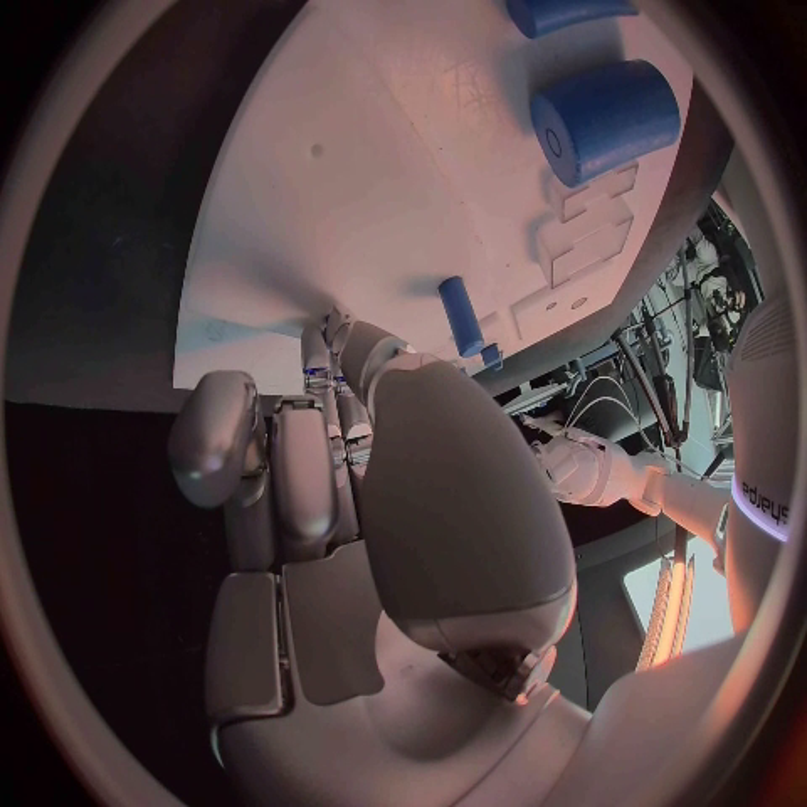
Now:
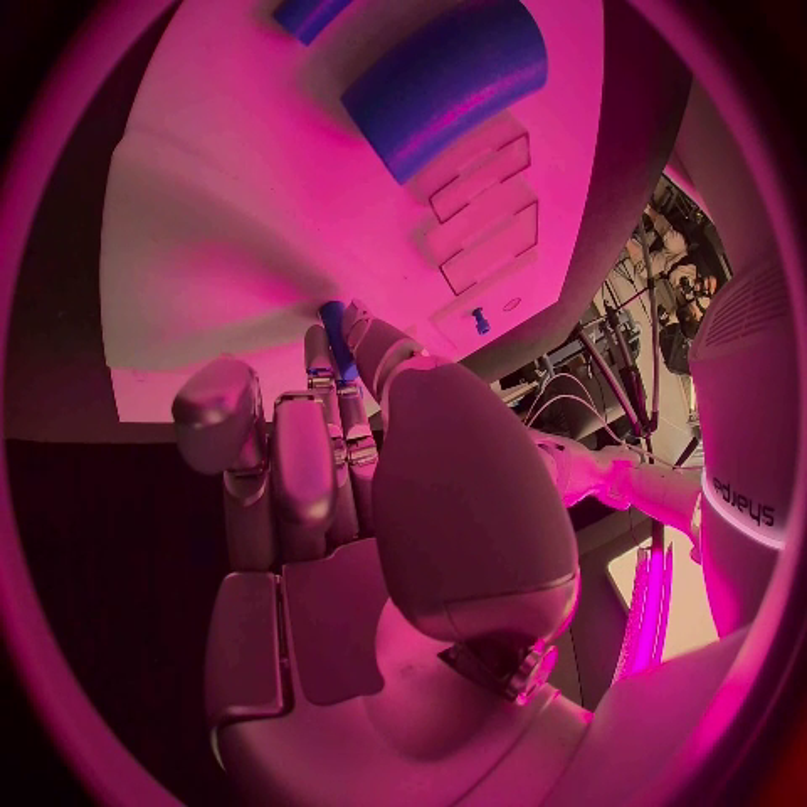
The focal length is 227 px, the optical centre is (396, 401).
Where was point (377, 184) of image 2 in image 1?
[522, 174]
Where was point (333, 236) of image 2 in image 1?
[471, 211]
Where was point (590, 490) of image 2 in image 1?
[625, 493]
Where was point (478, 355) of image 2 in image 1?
[532, 349]
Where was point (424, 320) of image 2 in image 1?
[507, 309]
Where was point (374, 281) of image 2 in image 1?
[485, 264]
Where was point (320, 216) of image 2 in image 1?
[468, 188]
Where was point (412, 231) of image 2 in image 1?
[530, 223]
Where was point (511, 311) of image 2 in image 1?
[576, 309]
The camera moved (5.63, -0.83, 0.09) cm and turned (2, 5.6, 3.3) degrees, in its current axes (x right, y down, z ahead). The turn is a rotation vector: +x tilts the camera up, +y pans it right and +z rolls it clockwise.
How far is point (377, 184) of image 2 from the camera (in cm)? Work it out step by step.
Same point in image 1: (522, 174)
Lens distortion: too large to triangulate
Depth by eye ≈ 8.6 cm
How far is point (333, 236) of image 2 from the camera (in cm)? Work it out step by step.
Same point in image 1: (471, 211)
Lens distortion: too large to triangulate
Depth by eye ≈ 10.2 cm
